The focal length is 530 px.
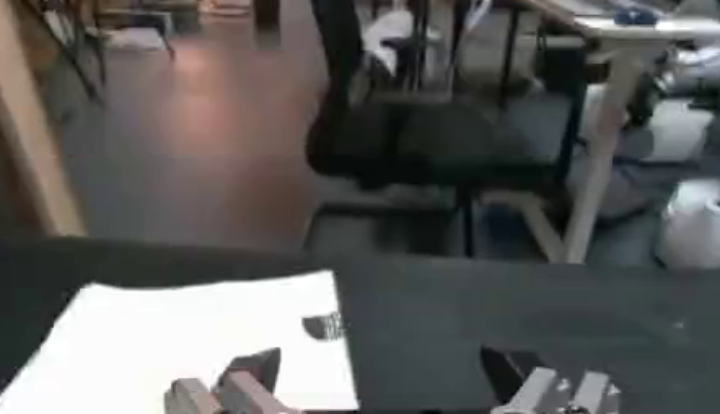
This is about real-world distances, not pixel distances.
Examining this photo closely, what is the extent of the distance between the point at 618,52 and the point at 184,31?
14.051 ft

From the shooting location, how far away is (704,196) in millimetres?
1736

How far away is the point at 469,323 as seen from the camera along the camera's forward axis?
1.204ft

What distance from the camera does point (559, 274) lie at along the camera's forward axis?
414 mm

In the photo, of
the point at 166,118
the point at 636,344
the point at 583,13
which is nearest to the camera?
the point at 636,344

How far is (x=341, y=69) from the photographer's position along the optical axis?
1.471 metres

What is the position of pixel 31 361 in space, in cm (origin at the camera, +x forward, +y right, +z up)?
(32.8, -20.8, -9.7)

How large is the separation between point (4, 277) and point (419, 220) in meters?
1.894

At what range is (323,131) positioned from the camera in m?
1.532

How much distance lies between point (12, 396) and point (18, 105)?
856 mm

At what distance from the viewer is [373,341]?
1.147 feet

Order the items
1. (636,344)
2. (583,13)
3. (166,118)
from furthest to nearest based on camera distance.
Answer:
(166,118), (583,13), (636,344)

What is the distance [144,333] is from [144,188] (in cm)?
219.9

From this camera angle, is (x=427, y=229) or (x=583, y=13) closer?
(x=583, y=13)

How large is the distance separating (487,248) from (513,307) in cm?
168.7

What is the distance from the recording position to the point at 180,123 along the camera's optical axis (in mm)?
3024

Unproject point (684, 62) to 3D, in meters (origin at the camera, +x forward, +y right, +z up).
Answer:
(1.570, 0.955, 0.422)

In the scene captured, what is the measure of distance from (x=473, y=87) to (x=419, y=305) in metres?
3.165

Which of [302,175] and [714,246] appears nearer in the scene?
[714,246]

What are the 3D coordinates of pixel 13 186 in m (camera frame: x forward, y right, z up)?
(1.127, -0.741, 0.043)

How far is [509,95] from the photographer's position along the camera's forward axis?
134.40 inches

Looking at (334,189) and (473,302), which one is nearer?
(473,302)

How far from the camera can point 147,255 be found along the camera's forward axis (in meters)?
0.428
